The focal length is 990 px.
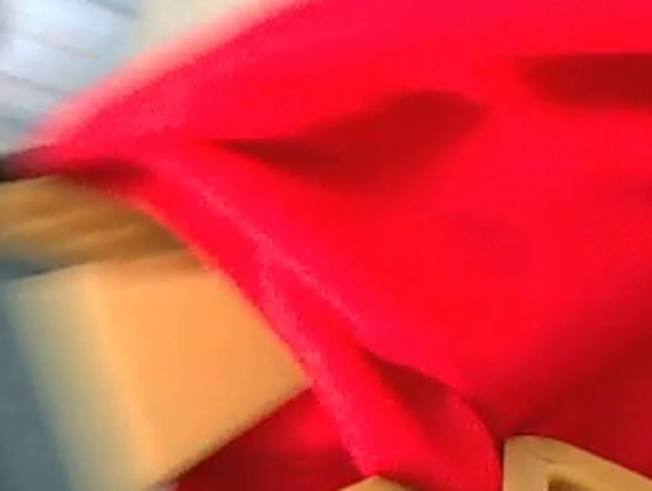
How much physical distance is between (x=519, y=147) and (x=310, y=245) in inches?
1.06

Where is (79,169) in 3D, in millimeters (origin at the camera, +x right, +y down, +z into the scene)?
(-40, -13, 171)

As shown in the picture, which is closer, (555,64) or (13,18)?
(555,64)

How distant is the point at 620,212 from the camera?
0.357 ft

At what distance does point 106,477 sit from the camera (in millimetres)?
152

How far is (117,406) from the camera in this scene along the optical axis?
147 mm

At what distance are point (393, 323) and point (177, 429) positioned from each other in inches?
2.34

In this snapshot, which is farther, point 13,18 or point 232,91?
point 13,18

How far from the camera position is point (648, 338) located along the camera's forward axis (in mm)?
106

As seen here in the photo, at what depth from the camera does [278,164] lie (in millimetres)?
121

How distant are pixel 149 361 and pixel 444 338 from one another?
61mm

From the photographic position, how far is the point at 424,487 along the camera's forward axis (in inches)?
3.32

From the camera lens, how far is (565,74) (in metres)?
0.113

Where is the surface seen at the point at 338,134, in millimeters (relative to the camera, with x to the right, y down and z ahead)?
(2, -13, 119)

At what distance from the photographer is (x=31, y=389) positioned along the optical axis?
15.5 centimetres

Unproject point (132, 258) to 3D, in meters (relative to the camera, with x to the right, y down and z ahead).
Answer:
(-0.027, 0.001, 0.148)

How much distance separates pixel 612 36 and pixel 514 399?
43 millimetres

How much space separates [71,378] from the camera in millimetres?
149

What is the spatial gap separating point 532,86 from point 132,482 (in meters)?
0.080

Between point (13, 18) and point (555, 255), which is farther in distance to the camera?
point (13, 18)
